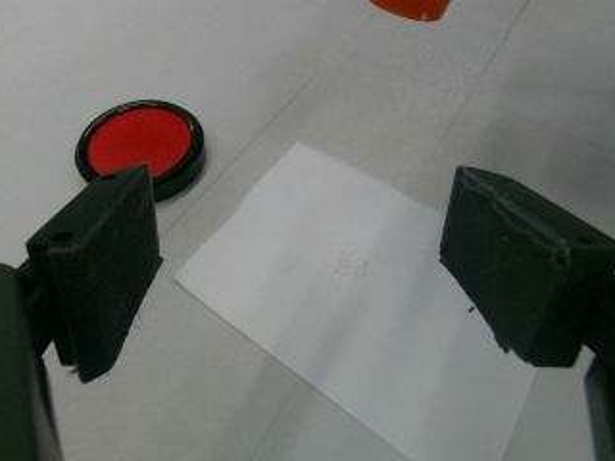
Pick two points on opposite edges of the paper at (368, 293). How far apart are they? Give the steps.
Physical span ~ 14.9 cm
Endpoints: (245, 201), (520, 408)
Apparent span = sqrt((520 - 245)**2 + (408 - 201)**2) = 344 px
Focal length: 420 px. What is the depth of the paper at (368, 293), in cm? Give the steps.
Depth = focal length * physical span / apparent span = 420 * 14.9 / 344 = 18.2 cm
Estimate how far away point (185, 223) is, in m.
0.210
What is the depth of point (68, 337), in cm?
7.8
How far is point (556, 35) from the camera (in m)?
0.299
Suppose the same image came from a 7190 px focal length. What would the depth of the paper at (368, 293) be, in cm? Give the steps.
Depth = focal length * physical span / apparent span = 7190 * 14.9 / 344 = 311.4 cm
